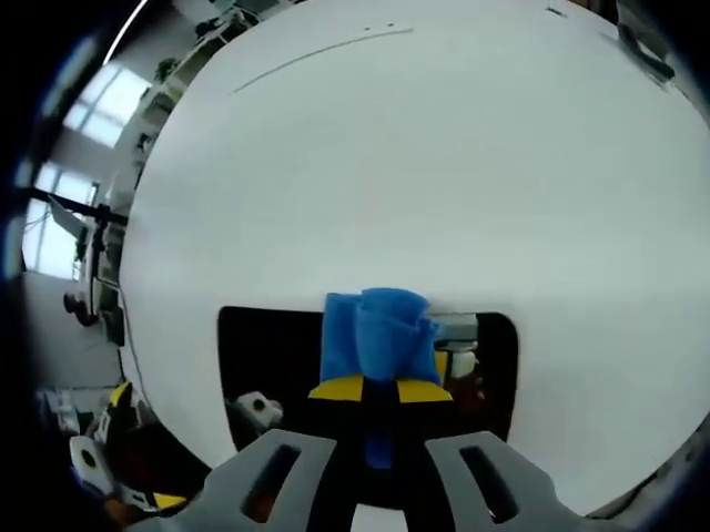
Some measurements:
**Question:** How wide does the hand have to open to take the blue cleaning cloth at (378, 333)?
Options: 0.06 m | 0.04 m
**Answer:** 0.06 m

